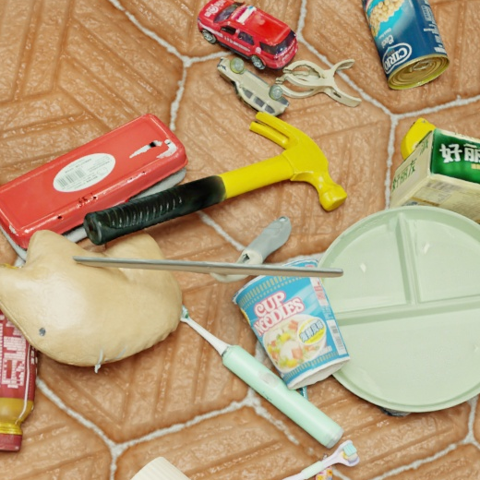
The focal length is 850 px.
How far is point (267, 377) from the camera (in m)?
0.864
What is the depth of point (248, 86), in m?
0.924
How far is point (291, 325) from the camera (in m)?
0.812
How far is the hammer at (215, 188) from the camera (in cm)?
86.7
